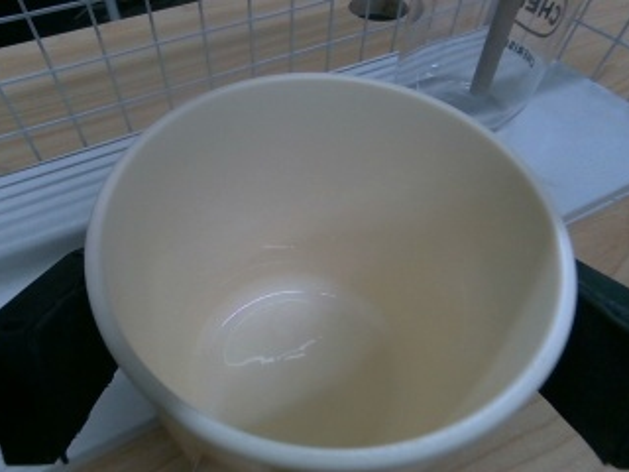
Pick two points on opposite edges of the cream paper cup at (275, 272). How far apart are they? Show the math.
Actual size ≈ 7.9 cm
Edge pixels: (85, 272), (572, 272)
Size in pixels = 572 - 85 = 487 px
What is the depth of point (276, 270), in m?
0.14
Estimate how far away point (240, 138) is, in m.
0.10
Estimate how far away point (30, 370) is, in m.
0.06
